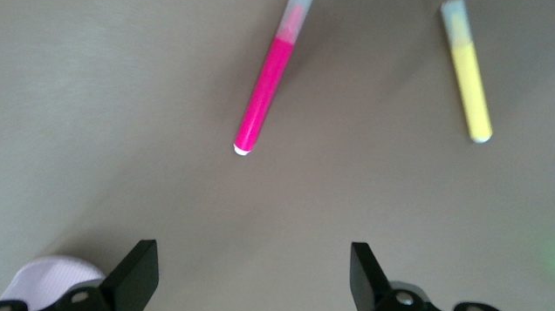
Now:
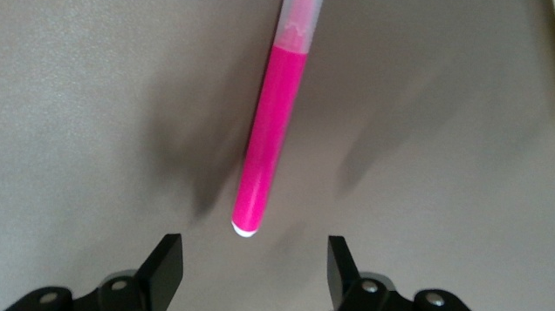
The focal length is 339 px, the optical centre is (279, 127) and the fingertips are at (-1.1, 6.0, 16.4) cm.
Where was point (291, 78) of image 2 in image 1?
[283, 56]
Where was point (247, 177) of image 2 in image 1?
[248, 115]
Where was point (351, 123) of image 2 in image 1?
[316, 92]
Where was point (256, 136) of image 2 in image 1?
[257, 89]
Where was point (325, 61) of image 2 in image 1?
[305, 50]
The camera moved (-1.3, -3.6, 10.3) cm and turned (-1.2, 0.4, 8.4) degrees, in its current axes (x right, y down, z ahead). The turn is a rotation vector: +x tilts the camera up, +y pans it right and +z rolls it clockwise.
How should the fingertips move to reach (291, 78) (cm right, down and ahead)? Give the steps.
Same point in image 1: (283, 56)
Lens distortion: small
With the camera's turn undone = (283, 56) rotated by (1.2, -0.4, -8.4) degrees = (270, 49)
Disparity in y = 49 - 78 = -29 px
Pixels from centre = 49 - 127 = -78 px
Depth = (focal length × move down - pixels from centre × move ahead) / disparity = (339 × (-3.6) - (-78) × 10.3) / (-29) = (-1220.4 - (-803.4)) / (-29) = -417 / (-29) = 14.4 cm
Right of the camera = (x - centre x) × depth / focal length = (291 - 279) × 14.4 / 339 = 0.5 cm
Down from the camera = (y - centre y) × depth / focal length = (78 - 127) × 14.4 / 339 = -2.1 cm
Offset = (right, down, depth) - fingertips = (0.5, -2.1, 14.4) - (-1.1, 6.0, 16.4) = (1.6, -8.1, -2.0) cm
Would closing now pinch that exact spot? no
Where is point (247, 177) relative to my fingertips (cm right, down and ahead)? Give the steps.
Same point in image 1: (248, 115)
Lens distortion: small
With the camera's turn undone = (248, 115) rotated by (1.2, -0.4, -8.4) degrees = (244, 113)
Disparity in y = 113 - 177 = -64 px
Pixels from centre = 113 - 127 = -14 px
Depth = (focal length × move down - pixels from centre × move ahead) / disparity = (339 × (-3.6) - (-14) × 10.3) / (-64) = (-1220.4 - (-144.2)) / (-64) = -1076.2 / (-64) = 16.8 cm
Right of the camera = (x - centre x) × depth / focal length = (247 - 279) × 16.8 / 339 = -1.6 cm
Down from the camera = (y - centre y) × depth / focal length = (177 - 127) × 16.8 / 339 = 2.5 cm
Offset = (right, down, depth) - fingertips = (-1.6, 2.5, 16.8) - (-1.1, 6.0, 16.4) = (-0.5, -3.5, 0.4) cm
Would closing now pinch that exact spot? no
